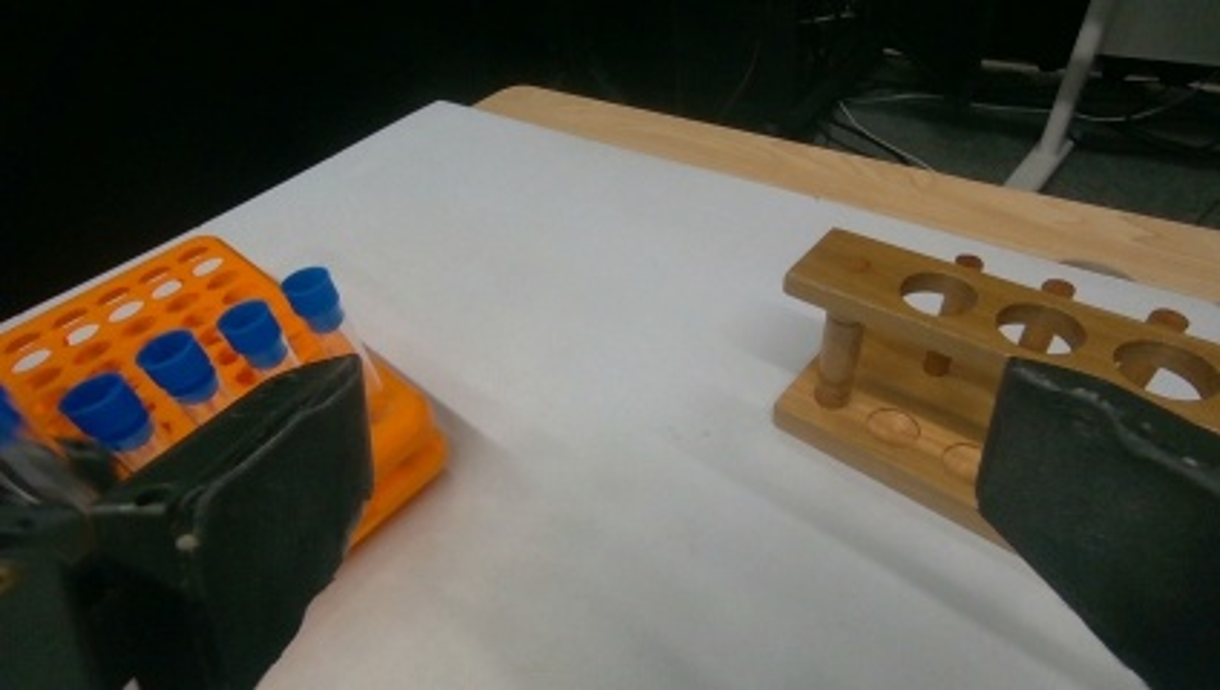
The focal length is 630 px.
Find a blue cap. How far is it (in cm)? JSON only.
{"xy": [306, 286], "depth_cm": 20.7}
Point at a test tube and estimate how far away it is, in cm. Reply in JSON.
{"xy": [105, 409], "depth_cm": 17.0}
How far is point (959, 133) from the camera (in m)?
1.645
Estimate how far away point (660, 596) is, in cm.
22.9
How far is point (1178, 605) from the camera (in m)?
0.061
